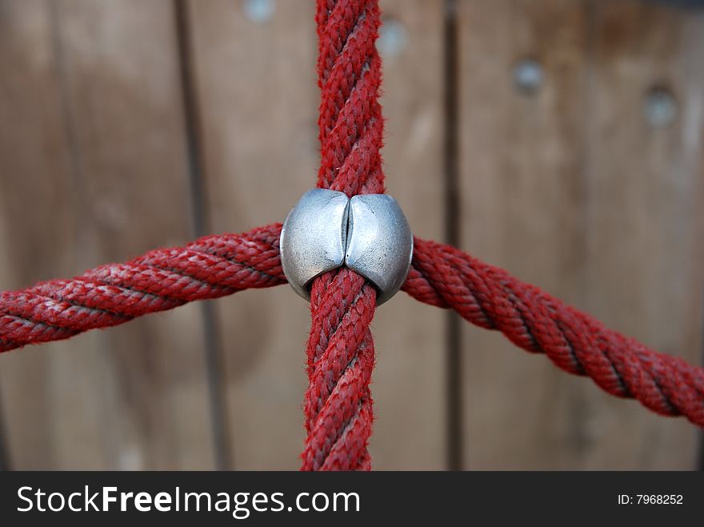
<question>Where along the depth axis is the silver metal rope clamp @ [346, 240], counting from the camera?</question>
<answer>About 10 in.</answer>
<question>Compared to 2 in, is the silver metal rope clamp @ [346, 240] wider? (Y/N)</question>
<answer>N</answer>
